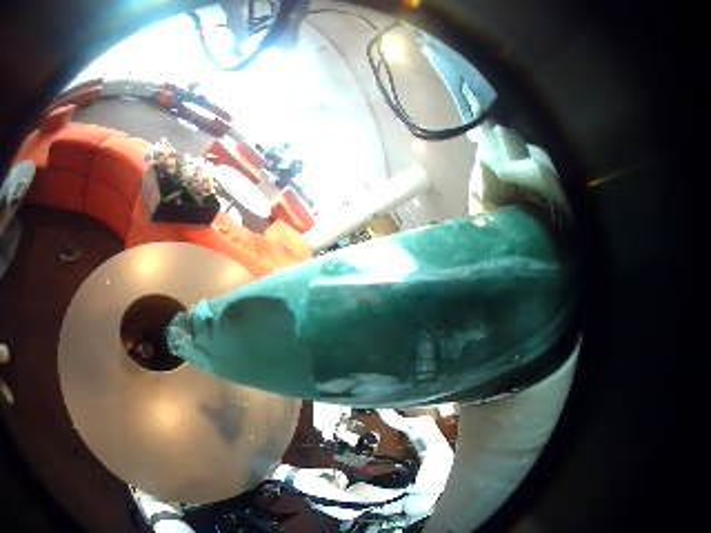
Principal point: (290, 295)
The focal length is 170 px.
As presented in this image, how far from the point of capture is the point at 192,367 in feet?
1.36

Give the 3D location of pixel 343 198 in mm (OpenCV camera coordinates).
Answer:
(1688, -2996, 4534)

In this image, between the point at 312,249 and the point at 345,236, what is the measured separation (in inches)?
29.42

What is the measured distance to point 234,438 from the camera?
392 millimetres

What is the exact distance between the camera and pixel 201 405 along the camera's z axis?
37.8cm

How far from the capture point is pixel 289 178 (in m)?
4.85

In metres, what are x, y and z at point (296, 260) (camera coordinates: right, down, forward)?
(0.112, -0.479, 2.248)

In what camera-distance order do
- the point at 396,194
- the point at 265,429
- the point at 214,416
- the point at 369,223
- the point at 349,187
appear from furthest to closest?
the point at 349,187 > the point at 369,223 > the point at 396,194 > the point at 265,429 > the point at 214,416

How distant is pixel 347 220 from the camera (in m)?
2.95

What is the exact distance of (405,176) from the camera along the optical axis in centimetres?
220.2

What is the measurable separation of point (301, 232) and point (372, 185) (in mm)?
3001

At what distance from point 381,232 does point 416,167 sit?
10.449ft

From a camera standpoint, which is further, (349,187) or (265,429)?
(349,187)

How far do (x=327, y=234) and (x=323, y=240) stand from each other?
164mm

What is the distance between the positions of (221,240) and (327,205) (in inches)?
194.58

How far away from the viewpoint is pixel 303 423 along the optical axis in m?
1.55

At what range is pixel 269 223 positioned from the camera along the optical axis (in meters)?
3.27

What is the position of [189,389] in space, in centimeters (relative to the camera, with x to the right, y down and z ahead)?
(-27.0, 25.9, 37.7)

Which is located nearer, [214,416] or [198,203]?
[214,416]

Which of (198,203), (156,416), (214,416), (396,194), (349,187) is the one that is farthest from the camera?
(349,187)

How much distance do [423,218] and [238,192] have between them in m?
4.43

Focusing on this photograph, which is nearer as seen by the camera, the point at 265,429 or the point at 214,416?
the point at 214,416

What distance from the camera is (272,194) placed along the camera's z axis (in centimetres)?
462.4
